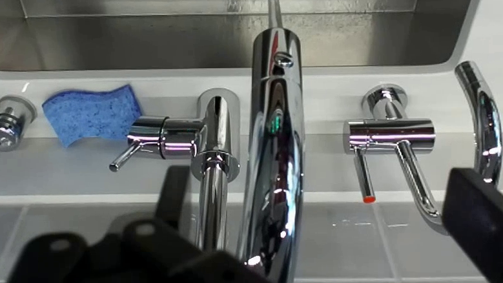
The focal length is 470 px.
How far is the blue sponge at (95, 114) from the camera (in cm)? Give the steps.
Actual size: about 11.1 cm
Opposite edges: (49, 121), (140, 108)
Size in the image = sqrt((140 - 49)^2 + (121 - 108)^2) = 92 px
Depth = focal length * actual size / size in the image = 470 * 11.1 / 92 = 56.7 cm
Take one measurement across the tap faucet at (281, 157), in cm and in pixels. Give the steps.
Actual size: about 2.7 cm
Opposite edges: (248, 155), (302, 159)
Size in the image = sqrt((302 - 248)^2 + (159 - 155)^2) = 54 px
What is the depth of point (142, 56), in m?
0.632
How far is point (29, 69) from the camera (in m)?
0.591
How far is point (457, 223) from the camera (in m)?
0.151
